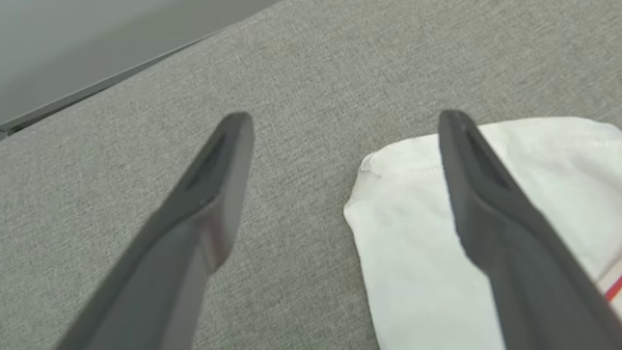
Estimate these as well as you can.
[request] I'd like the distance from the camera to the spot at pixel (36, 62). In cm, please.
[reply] 49.9 centimeters.
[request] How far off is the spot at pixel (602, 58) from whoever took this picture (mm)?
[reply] 228 millimeters.
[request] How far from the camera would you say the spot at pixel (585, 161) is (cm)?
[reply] 21.0 centimeters.
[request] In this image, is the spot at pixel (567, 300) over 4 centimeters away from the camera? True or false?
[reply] True.
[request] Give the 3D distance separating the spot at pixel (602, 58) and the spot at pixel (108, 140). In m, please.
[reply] 0.268 meters.
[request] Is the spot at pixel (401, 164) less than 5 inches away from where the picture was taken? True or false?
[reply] False.
